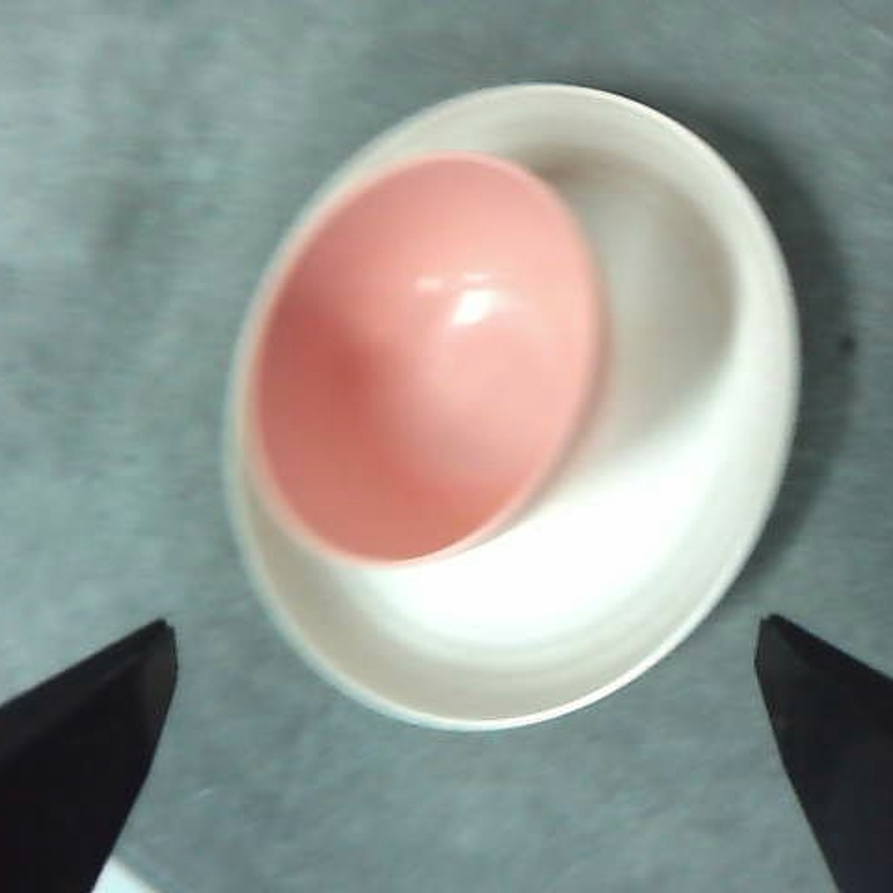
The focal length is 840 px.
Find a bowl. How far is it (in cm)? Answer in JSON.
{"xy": [425, 356], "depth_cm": 29.6}
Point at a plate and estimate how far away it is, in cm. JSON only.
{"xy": [704, 428], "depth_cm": 24.7}
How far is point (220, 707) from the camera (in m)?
0.335
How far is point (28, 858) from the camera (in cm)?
8.9
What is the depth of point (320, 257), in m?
0.273
